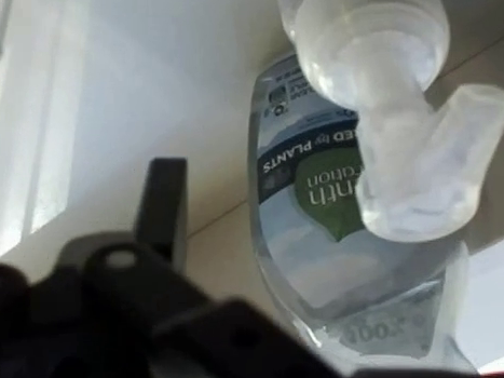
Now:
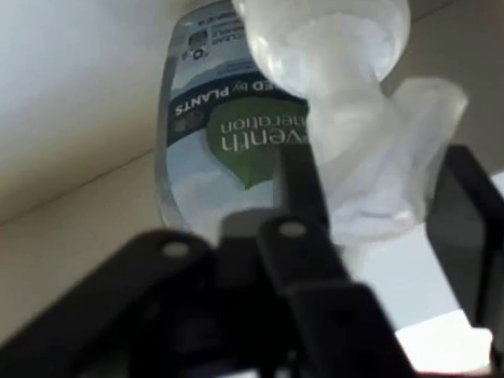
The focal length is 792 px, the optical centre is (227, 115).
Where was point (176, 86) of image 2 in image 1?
[262, 144]
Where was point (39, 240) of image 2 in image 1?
hidden
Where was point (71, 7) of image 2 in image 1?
[155, 75]
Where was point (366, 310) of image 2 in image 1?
on the gripper
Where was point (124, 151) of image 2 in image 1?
[221, 200]
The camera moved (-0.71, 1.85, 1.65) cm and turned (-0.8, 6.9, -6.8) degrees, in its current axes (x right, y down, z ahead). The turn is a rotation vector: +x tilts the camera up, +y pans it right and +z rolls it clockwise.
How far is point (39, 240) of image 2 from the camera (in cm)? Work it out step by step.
Same point in image 1: hidden, so can't triangulate
Depth: about 46.3 cm
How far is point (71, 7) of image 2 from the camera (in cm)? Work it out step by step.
Same point in image 1: (155, 75)
Lens distortion: small
Without the rotation = (155, 75) rotated by (0.8, -6.9, 6.8) degrees = (63, 49)
Disparity in y = 49 - 7 = 42 px
Pixels from centre = 49 - 115 = -66 px
Depth = (focal length * move down - pixels from centre * move ahead) / disparity = (792 * 1.85 - (-66) * 1.65) / 42 = (1465.2 - (-108.9)) / 42 = 1574.1 / 42 = 37.5 cm
